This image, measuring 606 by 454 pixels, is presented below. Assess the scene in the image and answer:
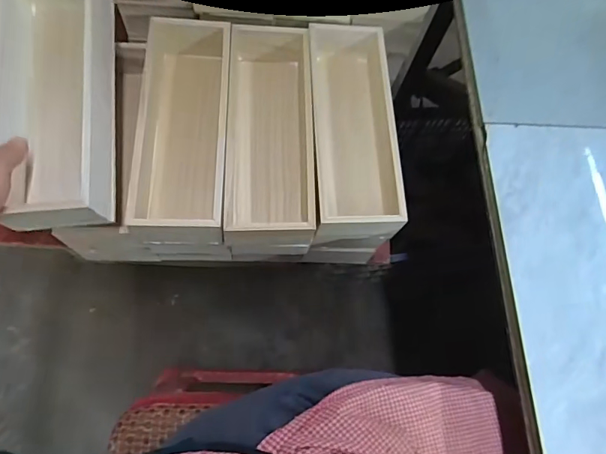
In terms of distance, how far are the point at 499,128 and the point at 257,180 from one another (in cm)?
29.0

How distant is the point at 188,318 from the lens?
1.04 meters

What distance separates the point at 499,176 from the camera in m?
0.47

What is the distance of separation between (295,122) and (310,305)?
595mm

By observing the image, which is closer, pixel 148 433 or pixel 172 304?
pixel 148 433

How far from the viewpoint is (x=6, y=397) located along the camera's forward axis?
95.5 cm

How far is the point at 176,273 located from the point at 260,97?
0.58 m

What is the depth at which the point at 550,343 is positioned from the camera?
41.8cm

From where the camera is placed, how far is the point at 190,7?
1.836ft

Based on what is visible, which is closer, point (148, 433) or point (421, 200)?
point (148, 433)

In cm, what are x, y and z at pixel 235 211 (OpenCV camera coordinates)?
(-8.4, -1.9, 54.0)

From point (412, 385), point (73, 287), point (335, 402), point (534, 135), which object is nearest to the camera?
point (335, 402)

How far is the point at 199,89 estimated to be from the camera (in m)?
0.58

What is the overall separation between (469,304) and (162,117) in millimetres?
704

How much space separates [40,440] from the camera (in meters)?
0.94

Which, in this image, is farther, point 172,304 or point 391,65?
point 172,304

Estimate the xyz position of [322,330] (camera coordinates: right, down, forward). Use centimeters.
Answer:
(4.7, 25.6, 107.9)

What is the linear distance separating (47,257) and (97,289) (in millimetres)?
143

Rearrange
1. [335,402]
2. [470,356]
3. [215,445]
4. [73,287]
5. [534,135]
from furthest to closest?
[73,287] → [470,356] → [534,135] → [335,402] → [215,445]

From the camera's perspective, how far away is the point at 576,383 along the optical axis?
0.41 m

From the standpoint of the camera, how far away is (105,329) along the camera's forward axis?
100.3 cm

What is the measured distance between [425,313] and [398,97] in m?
0.51

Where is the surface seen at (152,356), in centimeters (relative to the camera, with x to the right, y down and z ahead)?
(-34.4, 29.8, 100.3)
